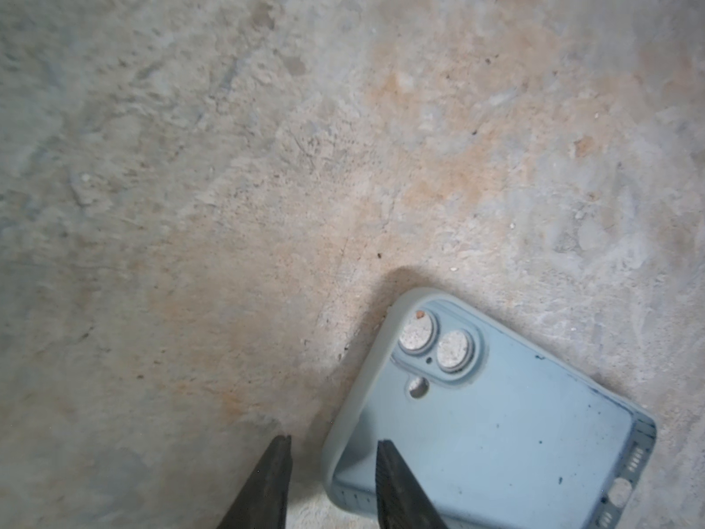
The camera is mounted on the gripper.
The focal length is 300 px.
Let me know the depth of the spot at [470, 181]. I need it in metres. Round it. I'd estimate 0.11m.
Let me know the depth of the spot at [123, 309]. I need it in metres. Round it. I'd estimate 0.08m.
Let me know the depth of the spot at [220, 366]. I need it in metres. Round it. I'd estimate 0.08m.
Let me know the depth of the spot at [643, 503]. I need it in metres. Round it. I'd estimate 0.16m.
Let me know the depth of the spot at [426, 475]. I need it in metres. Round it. I'd estimate 0.11m.
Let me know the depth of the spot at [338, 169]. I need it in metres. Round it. I'd estimate 0.09m.
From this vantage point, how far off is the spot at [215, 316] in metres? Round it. The depth is 0.08m.
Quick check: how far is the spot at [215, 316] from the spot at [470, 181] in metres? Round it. Just about 0.09m.
